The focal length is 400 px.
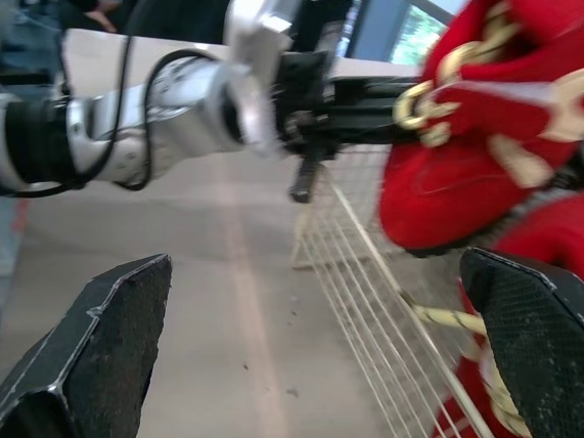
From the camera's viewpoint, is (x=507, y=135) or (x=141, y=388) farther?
(x=507, y=135)

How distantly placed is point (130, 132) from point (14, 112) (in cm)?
7.0

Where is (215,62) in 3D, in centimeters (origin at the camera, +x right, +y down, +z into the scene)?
(-4.9, -10.0, 25.4)

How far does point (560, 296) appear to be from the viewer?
7.0 cm

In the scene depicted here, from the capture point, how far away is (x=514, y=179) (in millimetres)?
169

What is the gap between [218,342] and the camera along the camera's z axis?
27.3 cm

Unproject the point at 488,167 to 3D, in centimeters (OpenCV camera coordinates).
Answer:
(8.5, -2.2, 17.3)

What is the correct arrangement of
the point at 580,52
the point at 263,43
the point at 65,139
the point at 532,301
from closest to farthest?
the point at 532,301, the point at 580,52, the point at 263,43, the point at 65,139

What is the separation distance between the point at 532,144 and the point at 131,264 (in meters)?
0.150

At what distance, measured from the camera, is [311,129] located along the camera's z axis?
0.772ft

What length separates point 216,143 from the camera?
0.883 ft

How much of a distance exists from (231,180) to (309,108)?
0.183 m

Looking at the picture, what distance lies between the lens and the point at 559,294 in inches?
2.77

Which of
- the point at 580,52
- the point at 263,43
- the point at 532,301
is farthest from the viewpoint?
the point at 263,43

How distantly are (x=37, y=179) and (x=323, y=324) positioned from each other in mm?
223

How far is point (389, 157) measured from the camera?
22.3 centimetres

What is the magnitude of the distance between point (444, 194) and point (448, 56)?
61 millimetres

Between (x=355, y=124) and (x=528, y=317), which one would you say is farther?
(x=355, y=124)

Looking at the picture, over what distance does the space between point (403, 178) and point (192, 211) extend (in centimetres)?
21.2

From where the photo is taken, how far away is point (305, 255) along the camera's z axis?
0.343m

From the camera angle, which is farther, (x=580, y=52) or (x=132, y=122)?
(x=132, y=122)

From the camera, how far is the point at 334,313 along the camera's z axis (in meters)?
0.308

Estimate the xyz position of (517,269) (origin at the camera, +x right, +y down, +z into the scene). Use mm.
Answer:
(46, 10, 82)
